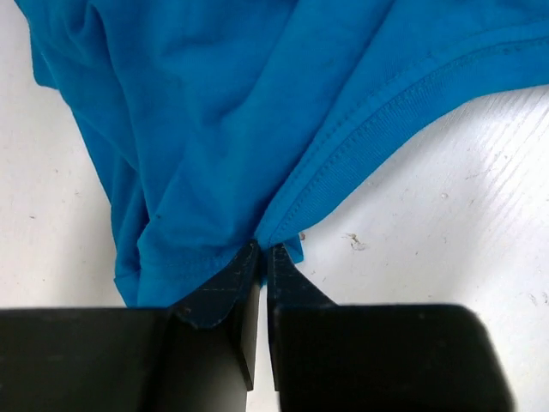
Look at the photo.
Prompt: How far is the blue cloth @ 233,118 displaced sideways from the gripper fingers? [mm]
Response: 12 mm left.

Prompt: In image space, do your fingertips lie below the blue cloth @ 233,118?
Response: Yep.

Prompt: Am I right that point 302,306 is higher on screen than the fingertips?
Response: Nope.

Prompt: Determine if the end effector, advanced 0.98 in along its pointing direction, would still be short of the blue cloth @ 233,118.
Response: Yep.

